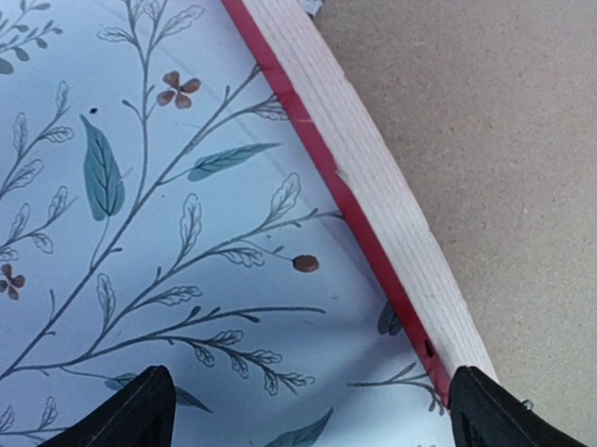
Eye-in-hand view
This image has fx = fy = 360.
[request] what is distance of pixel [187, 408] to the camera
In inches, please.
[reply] Maybe 4.1 inches.
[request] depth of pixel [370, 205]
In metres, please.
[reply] Around 0.097 metres.
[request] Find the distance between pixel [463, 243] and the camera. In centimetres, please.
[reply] It's 11.3 centimetres away.
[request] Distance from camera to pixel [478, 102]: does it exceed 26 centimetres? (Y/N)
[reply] N.
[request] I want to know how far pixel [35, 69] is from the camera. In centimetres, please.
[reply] Its depth is about 9.8 centimetres.
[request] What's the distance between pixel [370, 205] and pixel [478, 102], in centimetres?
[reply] approx 6.4 centimetres
